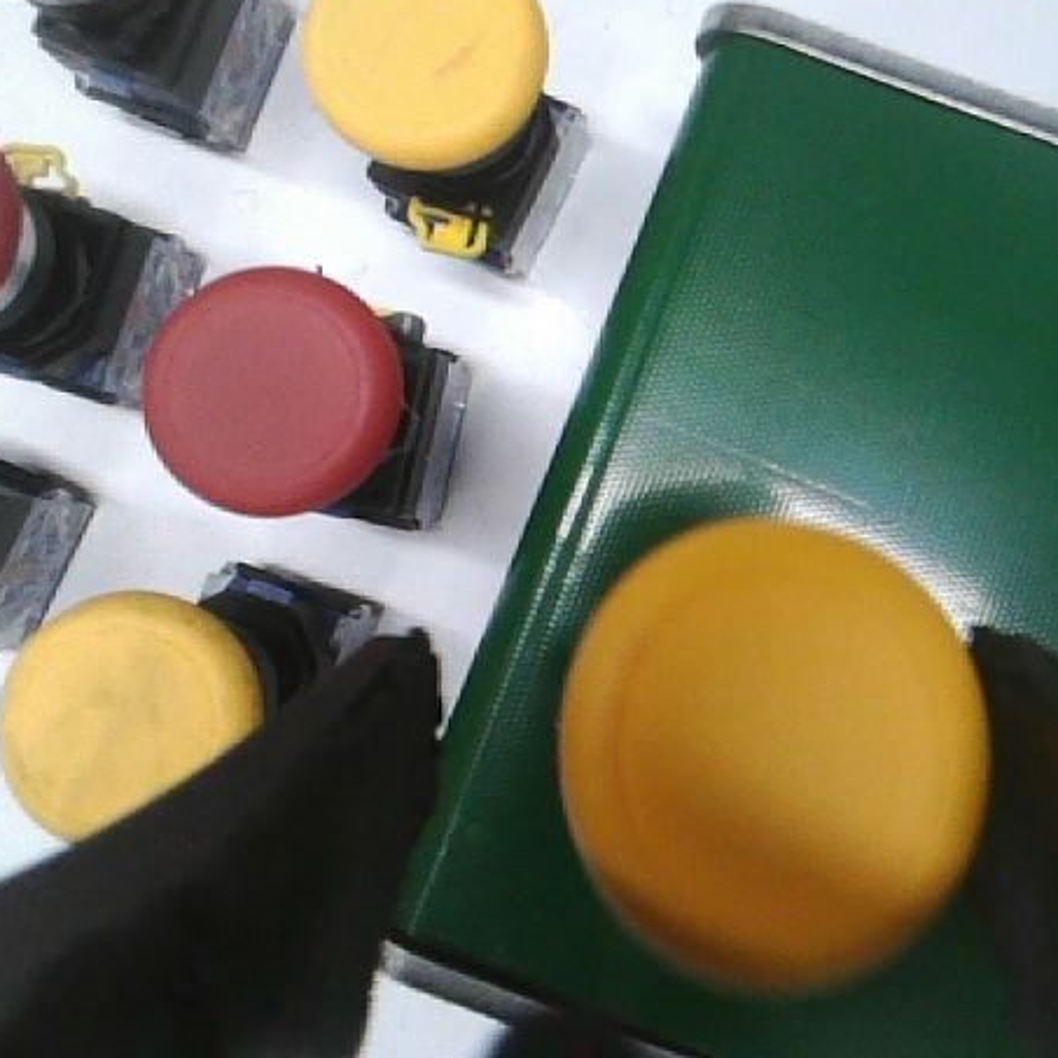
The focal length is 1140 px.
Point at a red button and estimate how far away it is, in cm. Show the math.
Position in the image: (272, 370)
Opposite edges: (145, 392), (402, 392)
Apparent size = 402 - 145 = 257 px
True size ≈ 3.7 cm
Distance = focal length · true size / apparent size = 1140 · 3.7 / 257 = 16.4 cm
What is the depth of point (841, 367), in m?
0.180
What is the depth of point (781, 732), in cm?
11.1
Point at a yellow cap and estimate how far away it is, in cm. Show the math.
Position in the image: (776, 708)
Opposite edges: (774, 521), (774, 991)
Apparent size = 991 - 521 = 470 px
True size ≈ 4.5 cm
Distance = focal length · true size / apparent size = 1140 · 4.5 / 470 = 10.9 cm
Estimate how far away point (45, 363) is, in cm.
21.5
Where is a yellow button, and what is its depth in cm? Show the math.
Position in the image: (131, 690)
Opposite edges: (6, 770), (227, 632)
Apparent size = √((227 - 6)² + (770 - 632)²) = 261 px
True size ≈ 3.7 cm
Distance = focal length · true size / apparent size = 1140 · 3.7 / 261 = 16.2 cm
